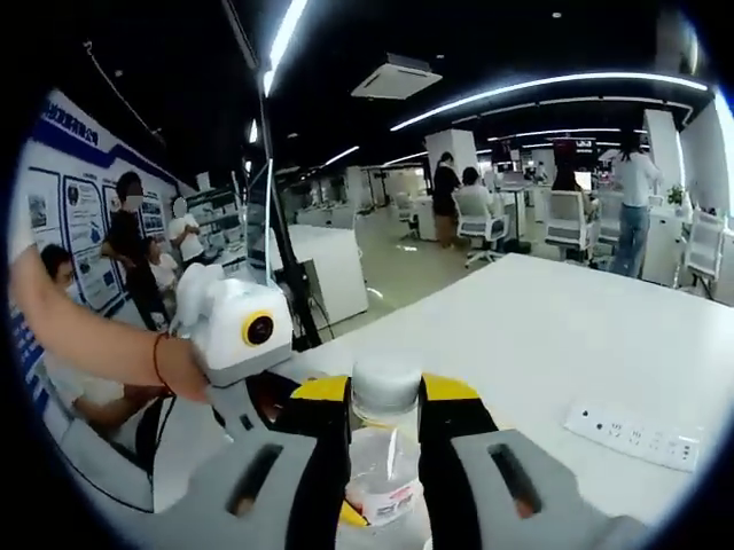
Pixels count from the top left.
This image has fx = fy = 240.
Q: How far does the camera sit from the white cap seen at column 387, row 383, in m? Number only.
A: 0.10
Q: From the camera, how far is pixel column 369, row 254, in m? Number only.
A: 3.98
Q: please estimate depth for pixel column 371, row 78
(Unit: m) Number only.
A: 2.32
Q: Give me the depth of pixel column 549, row 194. (Unit: m) Number only.
A: 1.84
Q: pixel column 482, row 260 further from lens than pixel column 342, row 245
(yes/no)
A: Yes.
Q: Tell me how far into the scene pixel column 248, row 348 sits, measured from the camera. (Unit: m) Number only.
A: 0.13
Q: I want to know how far pixel column 255, row 407 is from the camera. (Unit: m) Number only.
A: 0.13
Q: Estimate, in the real 3D scene, the distance from pixel column 371, row 78 to pixel column 255, row 407. (Unit: m) Number only.
A: 3.27
